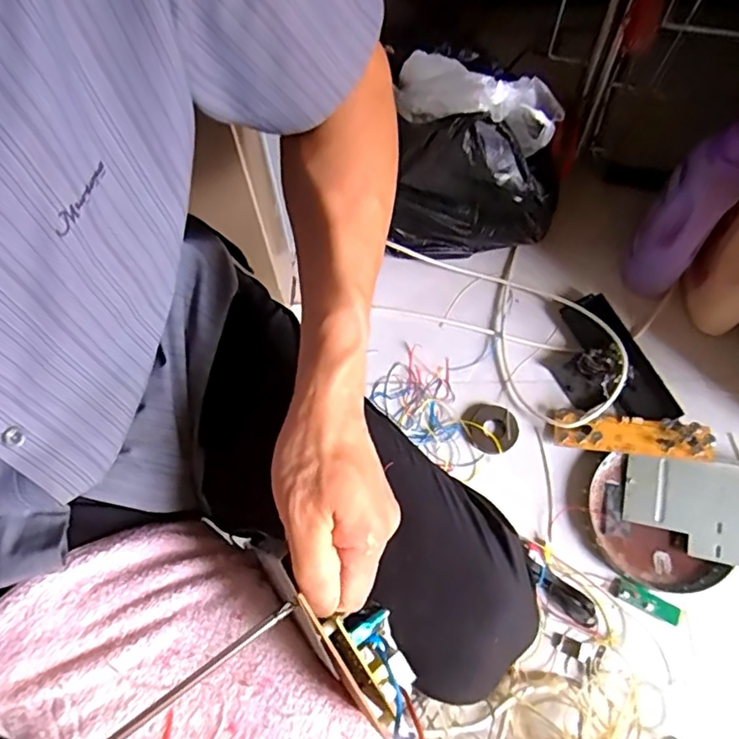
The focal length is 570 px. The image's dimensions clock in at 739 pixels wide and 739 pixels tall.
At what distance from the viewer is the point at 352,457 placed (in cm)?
32.1

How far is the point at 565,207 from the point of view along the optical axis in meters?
1.003

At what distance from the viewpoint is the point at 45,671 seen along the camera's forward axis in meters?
0.328

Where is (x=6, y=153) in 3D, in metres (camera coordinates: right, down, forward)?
(-0.133, -0.079, 0.210)

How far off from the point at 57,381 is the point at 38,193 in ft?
0.369

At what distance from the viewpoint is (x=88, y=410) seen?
0.325 m

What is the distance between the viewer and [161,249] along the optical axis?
1.006ft

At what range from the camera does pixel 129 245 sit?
0.288m

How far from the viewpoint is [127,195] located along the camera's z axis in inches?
10.69

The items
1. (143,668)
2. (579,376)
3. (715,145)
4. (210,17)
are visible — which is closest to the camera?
(210,17)

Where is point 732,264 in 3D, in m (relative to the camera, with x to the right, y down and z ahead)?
(0.499, -0.144, 0.789)

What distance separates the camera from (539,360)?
2.851 ft

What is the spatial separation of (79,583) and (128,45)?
298 millimetres

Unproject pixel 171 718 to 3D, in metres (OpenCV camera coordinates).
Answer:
(-0.113, 0.199, 0.328)

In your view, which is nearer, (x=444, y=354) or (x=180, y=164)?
(x=180, y=164)

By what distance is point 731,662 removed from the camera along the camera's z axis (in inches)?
28.22

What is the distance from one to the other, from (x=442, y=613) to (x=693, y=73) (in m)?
0.843

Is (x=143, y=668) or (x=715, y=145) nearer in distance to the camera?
(x=143, y=668)

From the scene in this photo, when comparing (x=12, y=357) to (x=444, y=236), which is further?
(x=444, y=236)

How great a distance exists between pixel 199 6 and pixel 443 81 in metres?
0.513

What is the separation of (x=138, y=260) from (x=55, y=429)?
0.347ft

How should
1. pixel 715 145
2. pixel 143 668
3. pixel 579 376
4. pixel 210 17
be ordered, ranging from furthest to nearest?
pixel 579 376 → pixel 715 145 → pixel 143 668 → pixel 210 17

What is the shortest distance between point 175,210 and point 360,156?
126 millimetres
